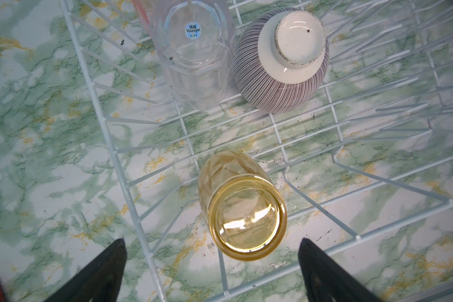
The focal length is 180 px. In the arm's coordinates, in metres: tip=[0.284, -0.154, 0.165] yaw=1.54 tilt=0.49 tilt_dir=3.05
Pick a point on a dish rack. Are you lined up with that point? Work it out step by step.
Dish rack: pixel (371, 29)
Spot straight below the gripper: (208, 220)
Error right in the image ≈ 0.241 m
Error up in the image ≈ 0.214 m
Image right, in the arm's axes = (cos(yaw), sin(yaw)) = (cos(1.54), sin(1.54)) = (0.031, 1.000)
Image up, in the arm's axes = (-sin(yaw), cos(yaw)) = (-1.000, 0.031)
Move = error right · image right + error up · image up = 0.241 · (0.031, 1.000) + 0.214 · (-1.000, 0.031) = (-0.207, 0.248) m
Goal = tip + move = (0.284, -0.154) + (-0.207, 0.248) = (0.077, 0.094) m
Distance to move = √((-0.207)² + 0.248²) = 0.323 m
Lined up (within 0.02 m)? 0.323 ≥ 0.02, so no
